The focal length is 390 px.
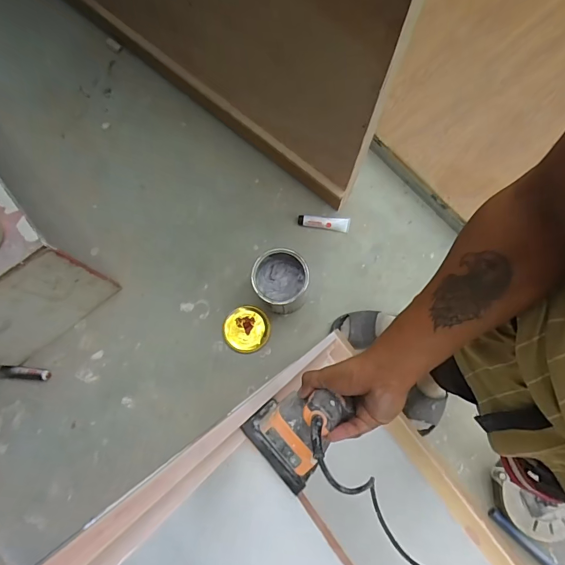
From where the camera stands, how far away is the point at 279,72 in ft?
3.054

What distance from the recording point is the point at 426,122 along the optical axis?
1.300 metres

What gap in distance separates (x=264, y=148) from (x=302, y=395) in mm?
1022

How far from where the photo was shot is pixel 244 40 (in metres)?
0.931

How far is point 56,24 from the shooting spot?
133.5 cm

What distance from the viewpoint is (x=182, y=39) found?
1.068 meters

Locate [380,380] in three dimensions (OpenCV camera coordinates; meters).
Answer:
(0.109, 0.109, 0.428)

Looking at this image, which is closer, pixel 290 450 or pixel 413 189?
pixel 290 450

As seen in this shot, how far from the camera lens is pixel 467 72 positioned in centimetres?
127.6

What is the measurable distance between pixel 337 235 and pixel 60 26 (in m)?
1.213

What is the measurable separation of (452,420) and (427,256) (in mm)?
530

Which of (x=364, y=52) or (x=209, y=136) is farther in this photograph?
(x=209, y=136)

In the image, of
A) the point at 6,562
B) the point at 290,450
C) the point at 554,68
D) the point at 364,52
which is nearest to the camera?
the point at 290,450

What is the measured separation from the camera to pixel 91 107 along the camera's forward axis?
1.432m

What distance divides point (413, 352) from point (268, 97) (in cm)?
88.1

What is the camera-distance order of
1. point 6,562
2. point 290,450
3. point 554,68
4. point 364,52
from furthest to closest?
1. point 554,68
2. point 6,562
3. point 364,52
4. point 290,450

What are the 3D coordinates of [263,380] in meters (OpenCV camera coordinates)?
(-0.063, 0.317, 1.249)

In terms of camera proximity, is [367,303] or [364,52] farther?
[367,303]

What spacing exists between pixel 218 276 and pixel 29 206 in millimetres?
636

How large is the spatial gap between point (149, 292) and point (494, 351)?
1.063 meters

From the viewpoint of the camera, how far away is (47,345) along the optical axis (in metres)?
1.203

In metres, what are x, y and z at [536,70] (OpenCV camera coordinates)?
(0.890, -0.742, 1.355)

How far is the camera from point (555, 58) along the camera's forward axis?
1386mm
